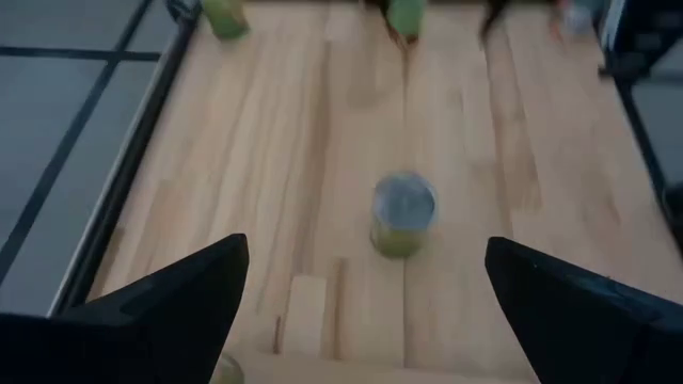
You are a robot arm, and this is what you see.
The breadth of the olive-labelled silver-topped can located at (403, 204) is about 2.5 inches.
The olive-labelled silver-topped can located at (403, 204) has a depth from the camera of 14.3 inches.
